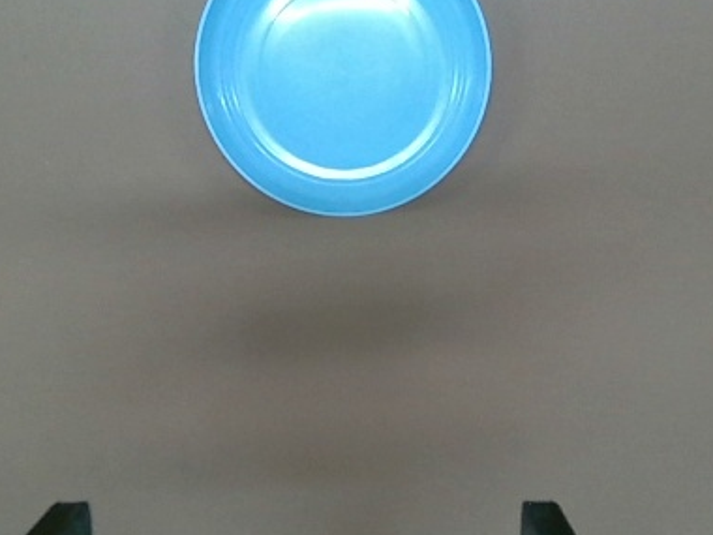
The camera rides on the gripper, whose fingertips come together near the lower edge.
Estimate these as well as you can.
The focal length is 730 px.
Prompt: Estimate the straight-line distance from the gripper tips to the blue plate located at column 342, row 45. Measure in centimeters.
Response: Approx. 38.6 cm.

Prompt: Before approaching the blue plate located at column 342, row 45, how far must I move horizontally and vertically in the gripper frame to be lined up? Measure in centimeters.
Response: 0.1 cm to the right, 16.7 cm up.

